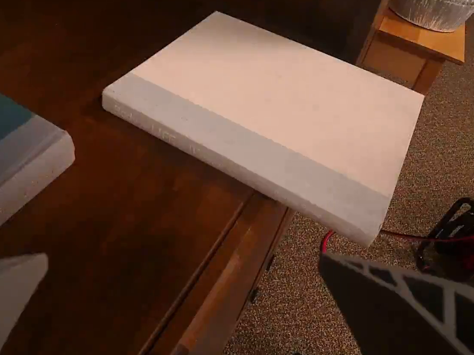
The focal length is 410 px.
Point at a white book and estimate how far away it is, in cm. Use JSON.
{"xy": [298, 123], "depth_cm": 34.1}
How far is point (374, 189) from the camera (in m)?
0.297
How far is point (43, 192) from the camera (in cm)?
29.4
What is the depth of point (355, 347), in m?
0.980
